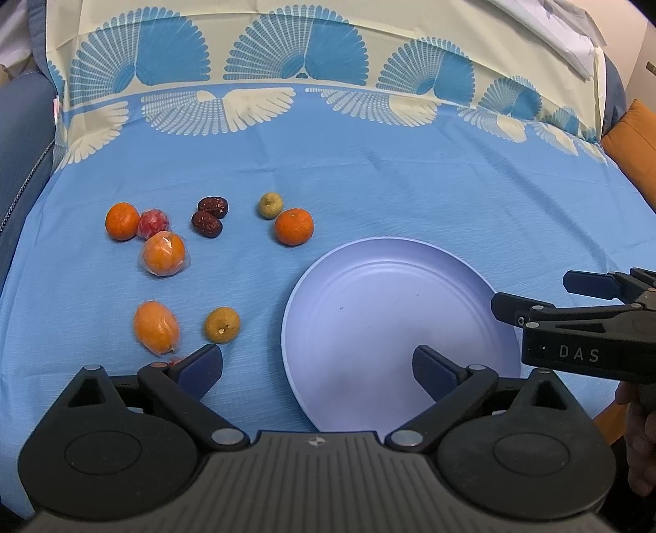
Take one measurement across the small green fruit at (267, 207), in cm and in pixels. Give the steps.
Physical size ≈ 2.9 cm
Edge pixels: (260, 215), (280, 195)
Size in pixels = √((280 − 260)² + (215 − 195)²) = 28 px
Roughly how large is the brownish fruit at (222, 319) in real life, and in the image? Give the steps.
Physical size ≈ 2.7 cm
Edge pixels: (222, 306), (222, 343)
Size in pixels = 343 − 306 = 37 px
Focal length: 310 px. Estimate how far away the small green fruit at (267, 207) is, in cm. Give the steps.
Distance from the camera = focal length × physical size ÷ size in pixels = 310 × 2.9 ÷ 28 = 32.1 cm
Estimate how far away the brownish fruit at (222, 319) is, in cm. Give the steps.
Distance from the camera = focal length × physical size ÷ size in pixels = 310 × 2.7 ÷ 37 = 22.6 cm
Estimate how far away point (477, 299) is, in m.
0.254
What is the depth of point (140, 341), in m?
0.209
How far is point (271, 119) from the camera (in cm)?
42.1
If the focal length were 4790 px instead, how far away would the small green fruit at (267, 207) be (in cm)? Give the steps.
Distance from the camera = focal length × physical size ÷ size in pixels = 4790 × 2.9 ÷ 28 = 496.1 cm
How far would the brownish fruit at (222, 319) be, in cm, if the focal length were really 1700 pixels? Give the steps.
Distance from the camera = focal length × physical size ÷ size in pixels = 1700 × 2.7 ÷ 37 = 124.1 cm
